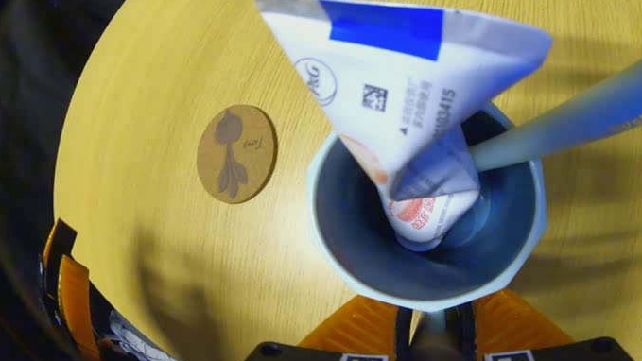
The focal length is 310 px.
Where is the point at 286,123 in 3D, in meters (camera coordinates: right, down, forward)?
(-0.027, -0.046, 0.221)

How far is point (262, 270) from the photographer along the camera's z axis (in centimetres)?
21.8

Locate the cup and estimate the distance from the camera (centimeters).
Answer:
(357,272), 9.3 centimeters

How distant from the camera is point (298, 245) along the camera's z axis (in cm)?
20.7

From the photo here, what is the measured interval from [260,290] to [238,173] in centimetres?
10.0

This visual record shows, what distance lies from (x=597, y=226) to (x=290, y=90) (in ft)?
0.791

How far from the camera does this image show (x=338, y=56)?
0.178ft

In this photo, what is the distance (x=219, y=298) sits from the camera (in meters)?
0.235

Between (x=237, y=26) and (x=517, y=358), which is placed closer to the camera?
(x=517, y=358)

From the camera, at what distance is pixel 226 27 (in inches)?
10.72

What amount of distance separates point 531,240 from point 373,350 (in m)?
0.064

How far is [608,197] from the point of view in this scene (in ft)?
0.407

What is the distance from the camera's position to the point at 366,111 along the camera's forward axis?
6.0 centimetres

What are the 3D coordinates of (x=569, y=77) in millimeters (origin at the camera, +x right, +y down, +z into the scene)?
(161, -77, 140)

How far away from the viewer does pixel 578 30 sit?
0.136 meters

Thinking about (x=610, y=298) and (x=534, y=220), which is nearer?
(x=534, y=220)

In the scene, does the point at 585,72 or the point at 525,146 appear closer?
the point at 525,146

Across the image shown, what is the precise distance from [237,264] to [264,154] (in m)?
0.098
